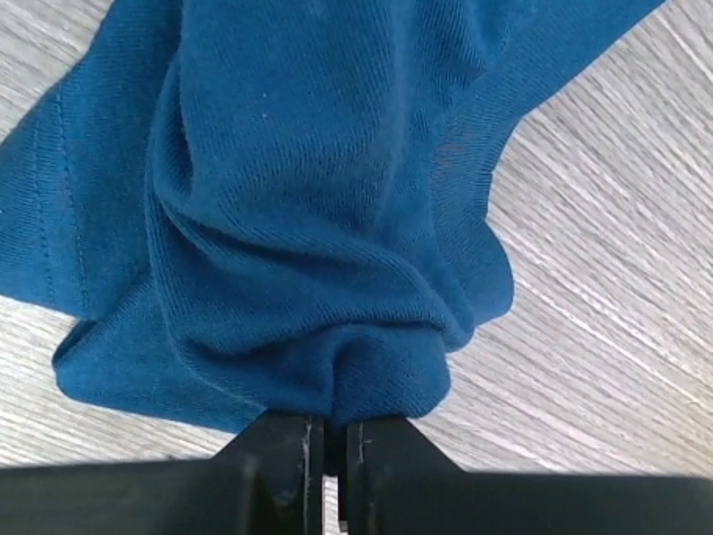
* **distance camera to the point at (199, 194):** 0.113 meters.
* **Euclidean the point at (14, 283)–the point at (390, 125):** 0.084 meters.
* **the point at (14, 283) range from camera:** 0.127 meters.
